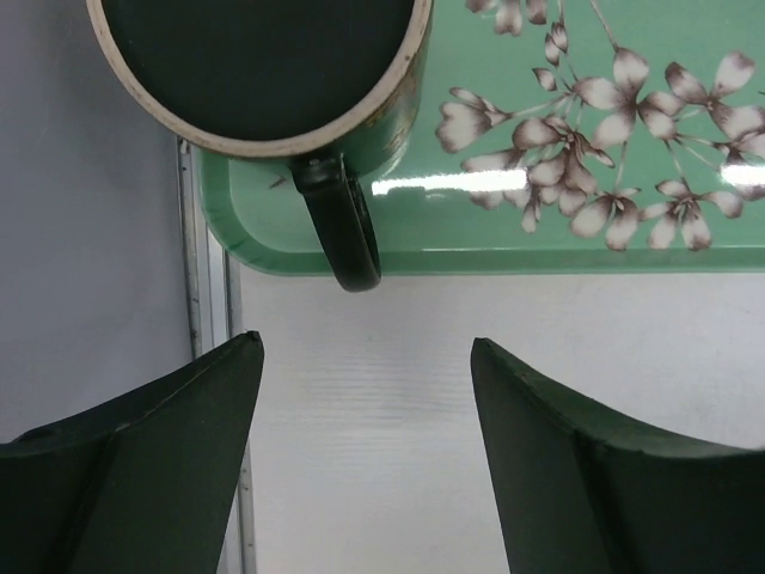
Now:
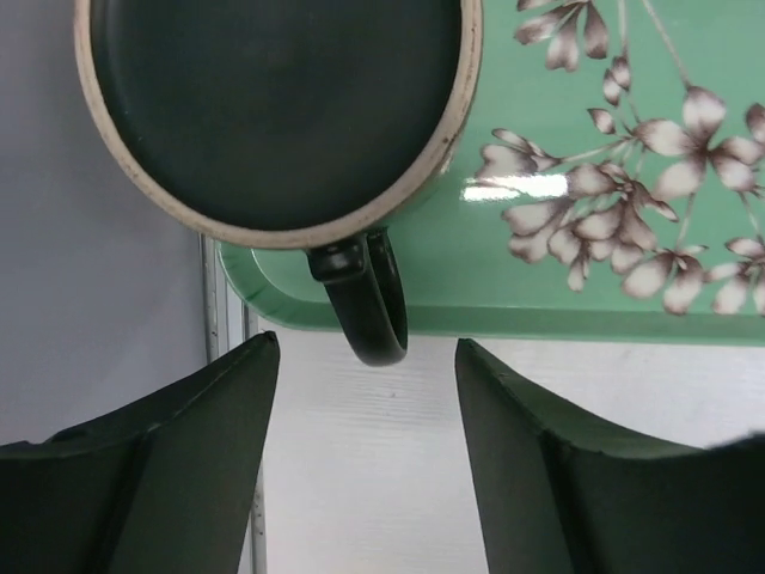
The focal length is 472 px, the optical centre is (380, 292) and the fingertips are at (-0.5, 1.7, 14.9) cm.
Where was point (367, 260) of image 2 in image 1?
[344, 176]
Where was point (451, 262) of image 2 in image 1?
[421, 212]
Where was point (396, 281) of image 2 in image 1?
[368, 223]
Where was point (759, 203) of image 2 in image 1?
[681, 149]
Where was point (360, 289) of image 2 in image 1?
[339, 204]
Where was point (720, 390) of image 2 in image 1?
[659, 318]
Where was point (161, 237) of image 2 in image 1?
[144, 200]
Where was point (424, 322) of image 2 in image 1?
[400, 264]
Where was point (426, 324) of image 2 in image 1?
[400, 266]
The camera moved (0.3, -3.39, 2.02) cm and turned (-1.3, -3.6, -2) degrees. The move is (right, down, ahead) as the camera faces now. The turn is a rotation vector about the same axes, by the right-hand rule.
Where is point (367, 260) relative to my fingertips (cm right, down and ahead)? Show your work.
Match in image 1: (344, 176)
Lens distortion: small
Corrected for the turn = (344, 176) rotated by (1.3, 3.6, 2) degrees = (378, 164)
Disparity in y = 164 - 260 = -96 px
Pixels from centre = 164 - 292 = -128 px
Depth = (focal length * move down - pixels from centre * move ahead) / disparity = (472 * (-3.39) - (-128) * 2.02) / (-96) = (-1600.08 - (-258.56)) / (-96) = -1341.52 / (-96) = 14.0 cm
Right of the camera = (x - centre x) * depth / focal length = (367 - 380) * 14.0 / 472 = -0.4 cm
Down from the camera = (y - centre y) * depth / focal length = (260 - 292) * 14.0 / 472 = -0.9 cm
From the fingertips = (right, down, depth) - fingertips = (-0.4, -0.9, 14.0) - (-0.5, 1.7, 14.9) = (0.1, -2.6, -0.9) cm
Would the fingertips close on that exact spot? no
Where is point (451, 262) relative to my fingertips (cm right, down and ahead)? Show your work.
Match in image 1: (421, 212)
Lens distortion: small
Corrected for the turn = (421, 212) rotated by (1.3, 3.6, 2) degrees = (454, 202)
Disparity in y = 202 - 262 = -60 px
Pixels from centre = 202 - 292 = -90 px
Depth = (focal length * move down - pixels from centre * move ahead) / disparity = (472 * (-3.39) - (-90) * 2.02) / (-60) = (-1600.08 - (-181.8)) / (-60) = -1418.28 / (-60) = 23.6 cm
Right of the camera = (x - centre x) * depth / focal length = (451 - 380) * 23.6 / 472 = 3.6 cm
Down from the camera = (y - centre y) * depth / focal length = (262 - 292) * 23.6 / 472 = -1.5 cm
From the fingertips = (right, down, depth) - fingertips = (3.6, -1.5, 23.6) - (-0.5, 1.7, 14.9) = (4.1, -3.2, 8.7) cm
Would the fingertips close on that exact spot? no
